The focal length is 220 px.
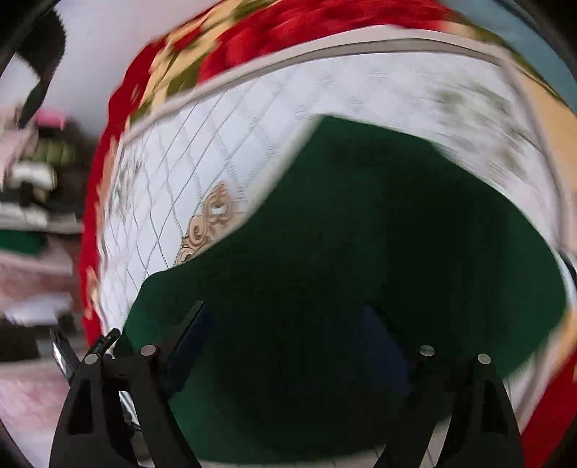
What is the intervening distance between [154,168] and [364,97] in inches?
13.27

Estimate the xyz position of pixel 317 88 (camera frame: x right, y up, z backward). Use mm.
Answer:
(30, 173, -196)

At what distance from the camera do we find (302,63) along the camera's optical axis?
0.683 ft

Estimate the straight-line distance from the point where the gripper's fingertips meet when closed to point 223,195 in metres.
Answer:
0.16

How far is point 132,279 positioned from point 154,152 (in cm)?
23.5

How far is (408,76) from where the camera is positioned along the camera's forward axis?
0.505 ft

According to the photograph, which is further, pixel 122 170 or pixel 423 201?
pixel 122 170

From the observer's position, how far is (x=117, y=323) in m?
0.35

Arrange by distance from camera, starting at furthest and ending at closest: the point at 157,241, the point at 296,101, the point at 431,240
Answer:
the point at 157,241
the point at 296,101
the point at 431,240

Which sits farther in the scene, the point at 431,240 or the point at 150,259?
the point at 150,259

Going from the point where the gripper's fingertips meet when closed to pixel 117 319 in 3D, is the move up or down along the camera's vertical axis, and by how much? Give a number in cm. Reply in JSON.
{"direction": "down", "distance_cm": 12.4}

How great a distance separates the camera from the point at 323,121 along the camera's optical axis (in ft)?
0.63

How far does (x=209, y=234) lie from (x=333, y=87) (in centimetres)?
21.6

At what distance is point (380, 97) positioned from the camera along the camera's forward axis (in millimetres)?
167

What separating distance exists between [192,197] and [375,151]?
0.717 feet

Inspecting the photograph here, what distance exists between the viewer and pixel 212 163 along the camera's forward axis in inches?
9.72

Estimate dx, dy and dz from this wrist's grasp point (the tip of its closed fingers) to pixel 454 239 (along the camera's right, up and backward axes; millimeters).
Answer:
(122, 41, -2)

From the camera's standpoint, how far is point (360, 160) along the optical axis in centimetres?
17.1

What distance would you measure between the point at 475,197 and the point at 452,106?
0.10m

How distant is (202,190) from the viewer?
25.0cm

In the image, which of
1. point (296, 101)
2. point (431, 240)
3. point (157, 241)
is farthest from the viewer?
point (157, 241)

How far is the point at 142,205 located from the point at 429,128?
417 mm

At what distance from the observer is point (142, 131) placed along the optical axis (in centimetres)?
35.9

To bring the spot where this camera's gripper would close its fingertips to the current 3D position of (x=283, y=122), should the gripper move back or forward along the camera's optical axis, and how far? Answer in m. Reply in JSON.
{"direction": "forward", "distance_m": 0.080}

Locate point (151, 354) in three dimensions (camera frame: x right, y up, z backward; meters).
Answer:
(-0.054, -0.043, -0.066)

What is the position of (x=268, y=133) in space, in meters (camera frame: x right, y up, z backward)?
(-0.023, 0.123, -0.216)

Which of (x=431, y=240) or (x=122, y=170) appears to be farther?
(x=122, y=170)
